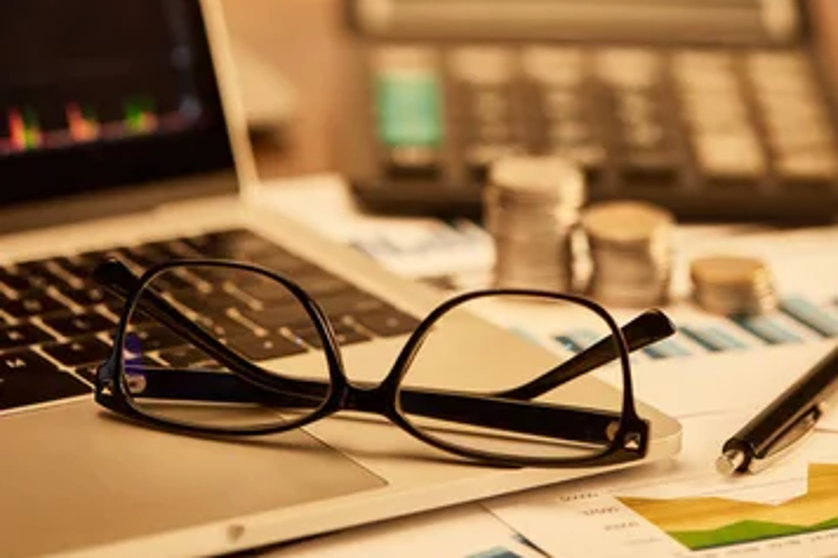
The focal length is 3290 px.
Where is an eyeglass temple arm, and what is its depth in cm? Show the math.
Position in the image: (596, 354)
Endpoints: (495, 396), (669, 319)
Size in pixels = √((669 − 495)² + (396 − 319)²) = 190 px
Real size ≈ 4.8 cm
Depth = focal length × real size / size in pixels = 3290 × 4.8 / 190 = 83.1 cm
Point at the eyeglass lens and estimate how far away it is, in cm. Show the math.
Position in the image: (516, 368)
Endpoints: (403, 377), (622, 389)
Size in pixels = √((622 − 403)² + (389 − 377)²) = 219 px
Real size ≈ 5.6 cm
Depth = focal length × real size / size in pixels = 3290 × 5.6 / 219 = 84.1 cm
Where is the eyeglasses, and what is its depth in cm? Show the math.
Position in the image: (424, 382)
Endpoints: (114, 344), (632, 392)
Size in pixels = √((632 − 114)² + (392 − 344)²) = 520 px
Real size ≈ 13.1 cm
Depth = focal length × real size / size in pixels = 3290 × 13.1 / 520 = 82.9 cm
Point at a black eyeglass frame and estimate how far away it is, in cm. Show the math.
Position in the image: (391, 387)
Endpoints: (114, 344), (646, 420)
Size in pixels = √((646 − 114)² + (420 − 344)²) = 537 px
Real size ≈ 13.3 cm
Depth = focal length × real size / size in pixels = 3290 × 13.3 / 537 = 81.5 cm
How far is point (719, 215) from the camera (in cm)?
99.9
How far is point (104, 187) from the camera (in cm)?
96.8
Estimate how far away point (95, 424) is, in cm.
81.4
